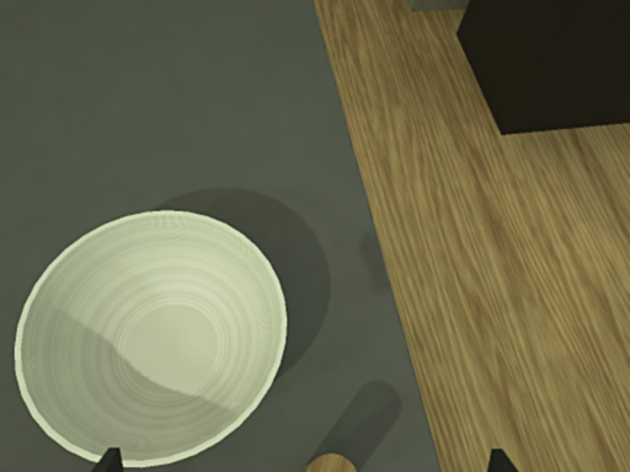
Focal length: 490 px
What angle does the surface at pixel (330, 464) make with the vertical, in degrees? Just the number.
90
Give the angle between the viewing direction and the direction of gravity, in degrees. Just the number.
28
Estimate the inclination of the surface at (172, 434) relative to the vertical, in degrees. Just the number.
37
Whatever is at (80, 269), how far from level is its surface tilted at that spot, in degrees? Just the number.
69
